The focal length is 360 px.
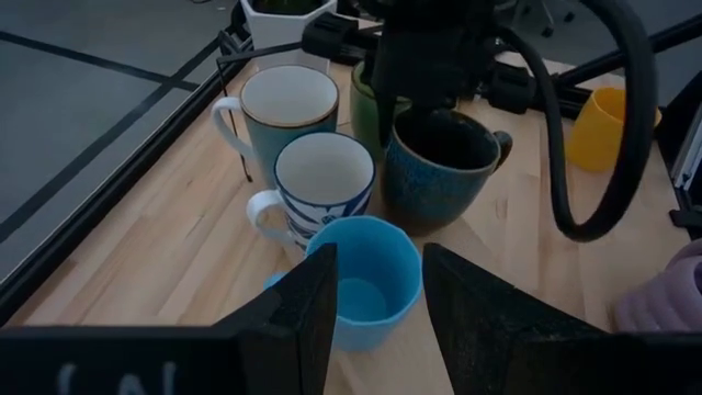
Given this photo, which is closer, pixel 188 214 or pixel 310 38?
pixel 310 38

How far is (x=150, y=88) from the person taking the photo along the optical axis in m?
1.885

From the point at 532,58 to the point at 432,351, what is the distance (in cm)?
24.8

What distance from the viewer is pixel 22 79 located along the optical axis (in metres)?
1.851

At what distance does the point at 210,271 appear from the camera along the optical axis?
38.5 cm

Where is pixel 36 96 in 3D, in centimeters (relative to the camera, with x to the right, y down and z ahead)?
(-160.2, -53.0, 177.8)

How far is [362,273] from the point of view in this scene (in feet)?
1.090

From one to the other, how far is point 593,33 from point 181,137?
3083 mm

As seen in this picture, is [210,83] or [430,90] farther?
[210,83]

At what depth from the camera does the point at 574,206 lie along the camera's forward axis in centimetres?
48.4

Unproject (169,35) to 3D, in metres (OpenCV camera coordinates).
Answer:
(-1.158, -1.040, 2.216)

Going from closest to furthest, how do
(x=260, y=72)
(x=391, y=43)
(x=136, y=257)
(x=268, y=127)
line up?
(x=391, y=43) → (x=268, y=127) → (x=260, y=72) → (x=136, y=257)

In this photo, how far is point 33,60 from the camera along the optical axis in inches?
76.87

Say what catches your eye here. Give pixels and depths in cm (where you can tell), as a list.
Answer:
- dark mug (439, 165)
- pale blue-grey mug (287, 110): 31.6 cm
- blue mug (362, 279): 33.8 cm
- green mug (364, 104): 37.3 cm

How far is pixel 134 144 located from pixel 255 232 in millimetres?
1523

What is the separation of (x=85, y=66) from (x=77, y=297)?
2.187 metres

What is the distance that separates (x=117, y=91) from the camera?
1.846 meters

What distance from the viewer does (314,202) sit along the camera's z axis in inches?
10.54
